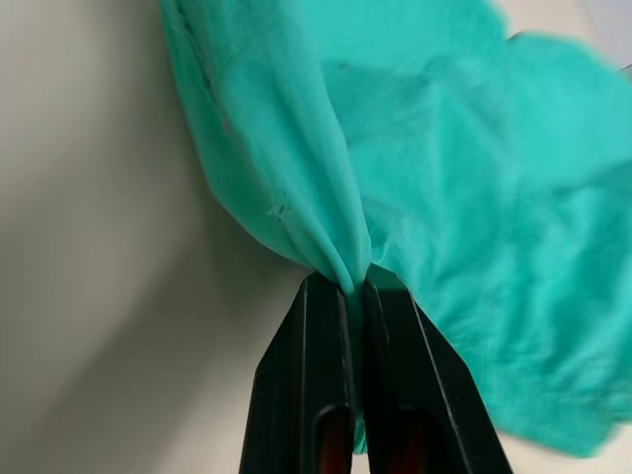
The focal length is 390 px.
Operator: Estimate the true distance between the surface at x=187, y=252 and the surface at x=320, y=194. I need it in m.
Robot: 0.050 meters
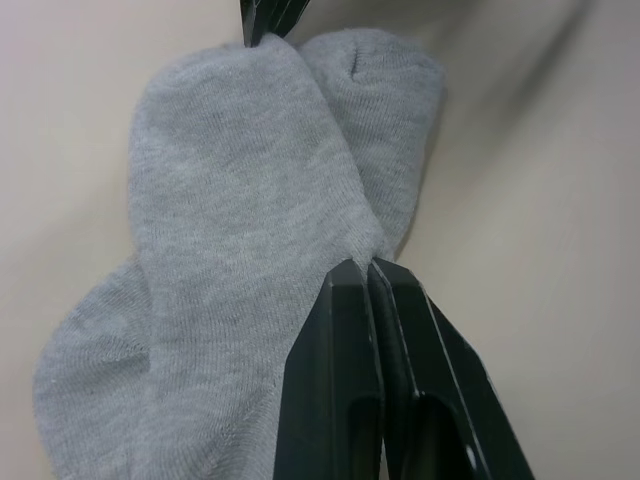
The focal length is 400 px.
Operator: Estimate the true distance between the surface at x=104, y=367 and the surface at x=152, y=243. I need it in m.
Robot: 0.037 meters
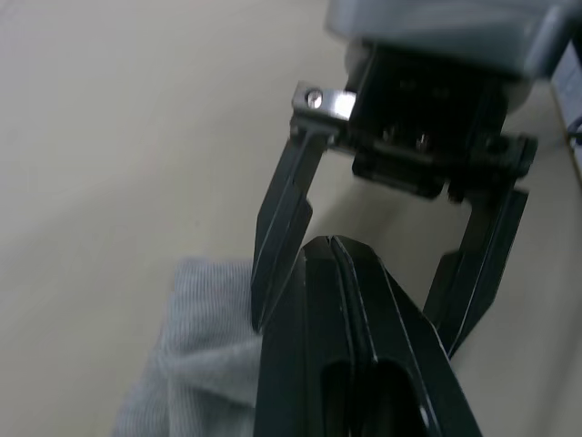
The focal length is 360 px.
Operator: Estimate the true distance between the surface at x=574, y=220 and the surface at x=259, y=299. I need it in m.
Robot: 0.170 meters
